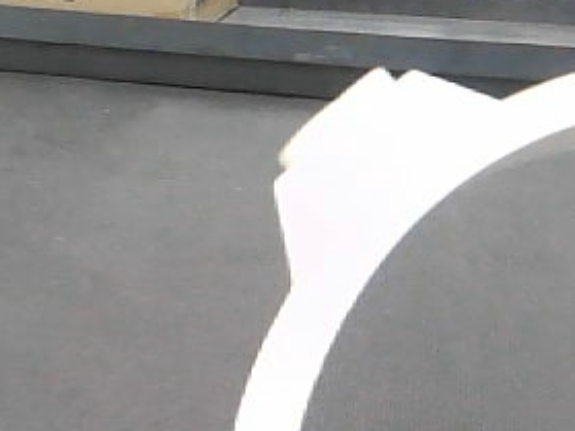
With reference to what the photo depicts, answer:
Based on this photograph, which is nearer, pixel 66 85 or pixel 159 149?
pixel 159 149

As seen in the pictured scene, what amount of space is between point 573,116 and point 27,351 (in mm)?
625

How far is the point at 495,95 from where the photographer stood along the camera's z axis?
105.0 centimetres

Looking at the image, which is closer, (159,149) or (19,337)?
(19,337)

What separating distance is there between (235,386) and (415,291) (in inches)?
6.98

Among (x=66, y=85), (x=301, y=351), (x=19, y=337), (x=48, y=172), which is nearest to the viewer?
(x=301, y=351)

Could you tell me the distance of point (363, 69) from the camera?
108.9 centimetres

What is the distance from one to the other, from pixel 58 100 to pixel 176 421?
555mm

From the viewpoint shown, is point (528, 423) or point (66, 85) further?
point (66, 85)

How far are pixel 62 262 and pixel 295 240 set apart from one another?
2.247 feet

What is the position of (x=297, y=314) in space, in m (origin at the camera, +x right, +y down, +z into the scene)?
(0.001, 0.012, 0.121)

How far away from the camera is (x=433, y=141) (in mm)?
134

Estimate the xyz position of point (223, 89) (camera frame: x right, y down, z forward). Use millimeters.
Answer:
(-71, -139, 1125)

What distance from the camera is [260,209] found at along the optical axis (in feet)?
2.929

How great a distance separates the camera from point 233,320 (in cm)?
74.3

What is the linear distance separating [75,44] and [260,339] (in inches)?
22.36

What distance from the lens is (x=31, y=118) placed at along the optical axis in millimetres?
1056

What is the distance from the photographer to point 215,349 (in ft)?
2.328

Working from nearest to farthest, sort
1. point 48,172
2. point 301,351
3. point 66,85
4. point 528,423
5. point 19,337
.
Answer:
point 301,351 → point 528,423 → point 19,337 → point 48,172 → point 66,85

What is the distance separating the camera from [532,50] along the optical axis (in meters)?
1.044

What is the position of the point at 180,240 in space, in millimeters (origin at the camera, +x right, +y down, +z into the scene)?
(-89, 21, 843)

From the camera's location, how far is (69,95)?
1108mm

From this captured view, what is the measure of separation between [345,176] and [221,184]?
791mm
